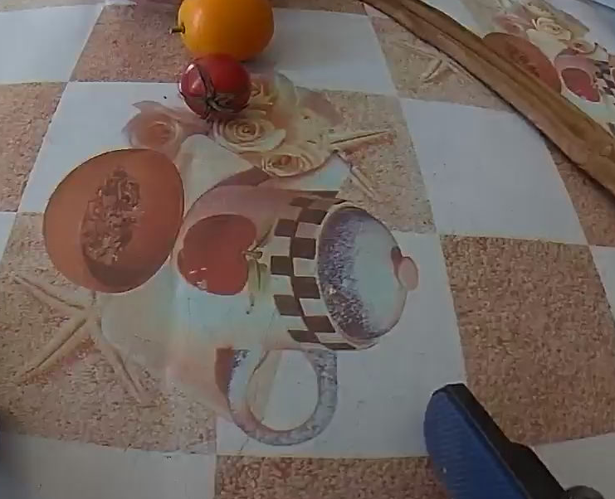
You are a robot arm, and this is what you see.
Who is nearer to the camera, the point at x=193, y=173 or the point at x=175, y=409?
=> the point at x=175, y=409
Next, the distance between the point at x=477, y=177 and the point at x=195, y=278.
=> about 10 cm
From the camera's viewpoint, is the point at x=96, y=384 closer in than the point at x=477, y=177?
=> yes
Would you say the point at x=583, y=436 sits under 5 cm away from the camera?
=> no
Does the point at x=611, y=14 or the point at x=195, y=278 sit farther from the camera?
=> the point at x=611, y=14
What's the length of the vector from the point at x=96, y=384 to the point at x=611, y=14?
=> about 226 cm
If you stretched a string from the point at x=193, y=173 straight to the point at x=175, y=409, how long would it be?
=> about 7 cm
